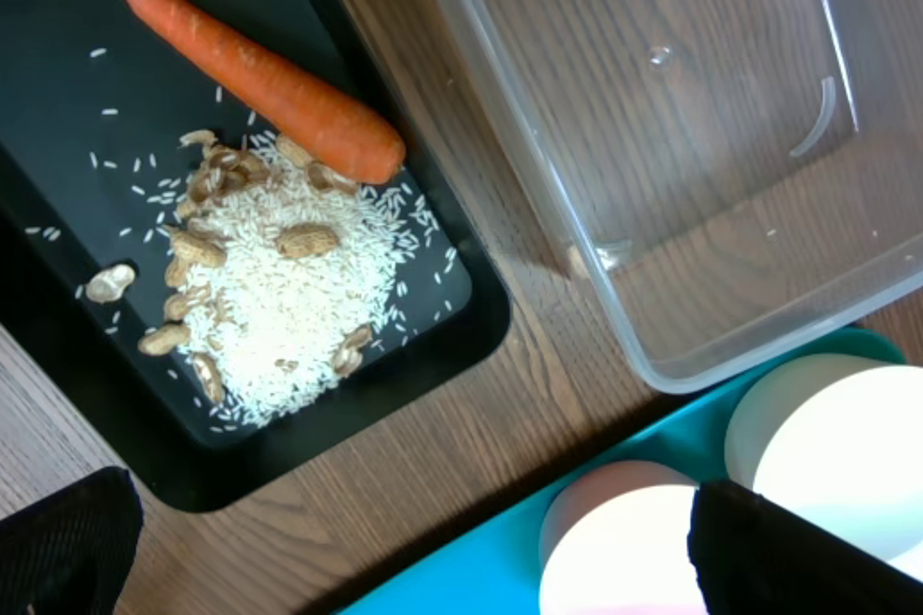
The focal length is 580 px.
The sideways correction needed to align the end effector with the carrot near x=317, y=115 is 0.040 m to the left.
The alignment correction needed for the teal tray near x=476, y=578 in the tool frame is 0.036 m to the right and 0.231 m down.
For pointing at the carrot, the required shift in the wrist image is up.
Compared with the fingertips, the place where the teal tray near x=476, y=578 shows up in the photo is lower.
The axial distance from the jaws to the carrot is 0.173 m.
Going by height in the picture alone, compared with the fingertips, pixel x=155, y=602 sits lower.
